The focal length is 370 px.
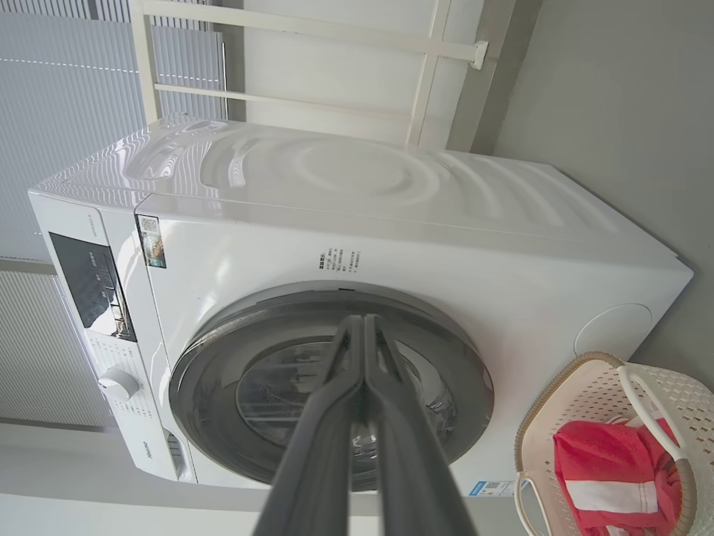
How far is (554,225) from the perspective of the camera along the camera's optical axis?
0.48 m

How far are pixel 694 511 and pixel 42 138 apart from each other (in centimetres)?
168.4

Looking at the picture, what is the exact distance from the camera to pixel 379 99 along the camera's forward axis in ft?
3.82

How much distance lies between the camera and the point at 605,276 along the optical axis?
1.443ft

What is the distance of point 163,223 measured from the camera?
39.0cm

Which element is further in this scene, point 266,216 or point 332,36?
point 332,36

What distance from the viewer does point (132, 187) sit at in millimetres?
414

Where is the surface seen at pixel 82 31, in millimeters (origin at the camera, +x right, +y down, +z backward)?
(-791, -680, -993)

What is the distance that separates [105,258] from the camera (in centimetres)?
41.5

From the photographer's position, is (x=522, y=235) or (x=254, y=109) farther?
(x=254, y=109)

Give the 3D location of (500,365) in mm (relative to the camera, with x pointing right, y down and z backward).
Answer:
(203, 138, -522)

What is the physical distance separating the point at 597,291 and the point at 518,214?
13.6 cm

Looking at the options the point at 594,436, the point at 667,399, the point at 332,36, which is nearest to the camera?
the point at 667,399

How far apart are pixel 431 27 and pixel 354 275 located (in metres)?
0.98

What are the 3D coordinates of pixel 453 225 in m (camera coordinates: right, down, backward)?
(0.115, -0.050, -0.441)

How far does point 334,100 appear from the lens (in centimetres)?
116.6

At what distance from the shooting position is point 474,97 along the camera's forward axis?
1142mm

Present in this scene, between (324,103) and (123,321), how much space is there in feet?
3.12

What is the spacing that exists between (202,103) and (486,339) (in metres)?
1.08

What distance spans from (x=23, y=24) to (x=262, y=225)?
1221 millimetres

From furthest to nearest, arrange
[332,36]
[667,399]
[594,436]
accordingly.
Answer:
[332,36] → [594,436] → [667,399]

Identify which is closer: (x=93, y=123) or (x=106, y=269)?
(x=106, y=269)

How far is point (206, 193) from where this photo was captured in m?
0.43
